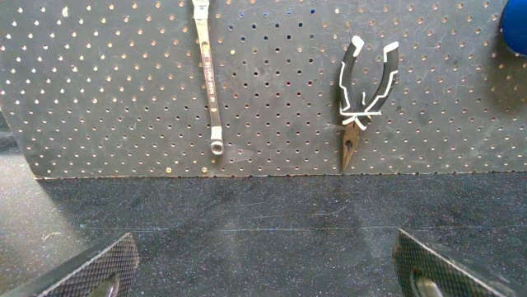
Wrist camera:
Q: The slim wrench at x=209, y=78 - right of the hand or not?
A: No.
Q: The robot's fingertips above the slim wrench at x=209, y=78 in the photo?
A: No.
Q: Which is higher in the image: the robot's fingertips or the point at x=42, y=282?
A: In the image, the robot's fingertips appear higher than the point at x=42, y=282.
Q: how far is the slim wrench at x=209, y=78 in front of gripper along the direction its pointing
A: 238 millimetres in the pointing direction.
